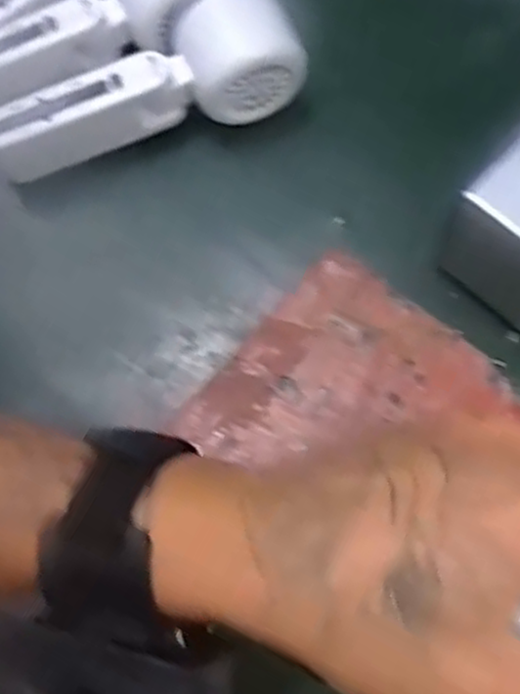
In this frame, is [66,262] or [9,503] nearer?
[9,503]

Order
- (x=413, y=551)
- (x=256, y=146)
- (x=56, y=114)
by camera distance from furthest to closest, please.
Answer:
(x=256, y=146) → (x=56, y=114) → (x=413, y=551)

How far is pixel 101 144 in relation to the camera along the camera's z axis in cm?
39.9

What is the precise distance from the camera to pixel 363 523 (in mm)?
216

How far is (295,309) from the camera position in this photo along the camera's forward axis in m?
0.342

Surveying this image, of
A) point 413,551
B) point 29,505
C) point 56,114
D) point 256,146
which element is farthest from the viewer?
point 256,146

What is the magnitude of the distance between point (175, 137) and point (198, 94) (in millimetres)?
35

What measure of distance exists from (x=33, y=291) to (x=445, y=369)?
23.1 centimetres

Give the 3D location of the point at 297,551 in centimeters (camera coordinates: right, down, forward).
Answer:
(1.0, 5.7, 21.6)

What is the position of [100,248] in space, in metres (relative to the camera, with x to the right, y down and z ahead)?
(-0.089, -0.055, 0.424)

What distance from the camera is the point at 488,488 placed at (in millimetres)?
213

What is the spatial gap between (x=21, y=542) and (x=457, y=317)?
237mm

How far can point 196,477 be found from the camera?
239mm

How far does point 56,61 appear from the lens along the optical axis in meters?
0.412

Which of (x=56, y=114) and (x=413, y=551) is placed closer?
(x=413, y=551)

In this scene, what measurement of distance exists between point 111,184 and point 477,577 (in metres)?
0.292

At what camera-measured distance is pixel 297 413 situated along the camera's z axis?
0.324 m

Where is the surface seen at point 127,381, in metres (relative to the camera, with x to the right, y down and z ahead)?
(-0.064, 0.017, 0.368)

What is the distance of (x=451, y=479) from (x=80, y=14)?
30.1 centimetres

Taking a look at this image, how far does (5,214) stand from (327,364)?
20.4 cm

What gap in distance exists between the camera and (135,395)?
36.9 cm

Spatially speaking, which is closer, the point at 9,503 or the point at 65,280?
the point at 9,503

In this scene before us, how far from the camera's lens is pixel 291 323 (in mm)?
341
